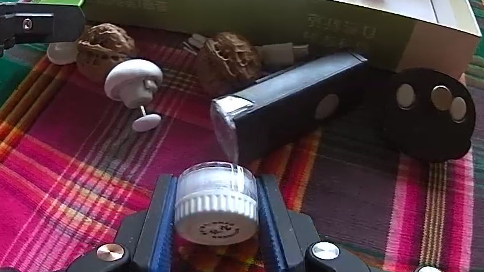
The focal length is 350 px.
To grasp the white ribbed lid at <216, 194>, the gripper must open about 2.5 centimetres.
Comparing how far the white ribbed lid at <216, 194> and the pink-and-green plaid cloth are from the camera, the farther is the pink-and-green plaid cloth.
